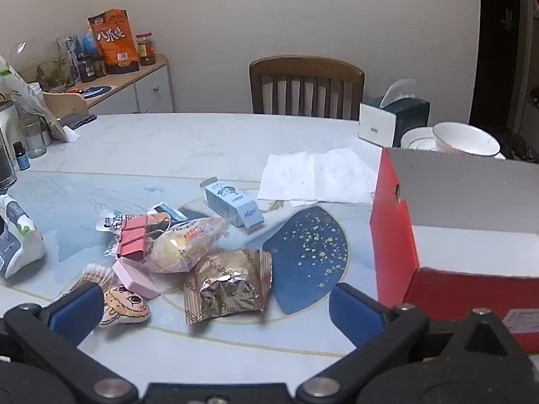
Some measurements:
1. To get to the gold foil packet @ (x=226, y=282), does the white bowl @ (x=454, y=136) need to travel up or down in the frame?
down
2. Which way does the gold foil packet need to move relative to the camera to reach the box @ (x=380, y=126), farther or closer?
farther
3. The box @ (x=380, y=126) is the destination. Which way should the pink block @ (x=131, y=278) be pushed: left or right?
right
4. which way must the white bowl @ (x=454, y=136) travel sideways to end up centred in the photo?
left
5. Which direction, right or left, gets the gold foil packet over to the pink block @ (x=131, y=278)?
left
6. When the pink block @ (x=131, y=278) is moved over to the box @ (x=380, y=126), does it end up farther from the camera or closer to it?
farther
7. To reach the gold foil packet, which vertical direction in the picture must the box @ (x=380, y=126) travel?
down
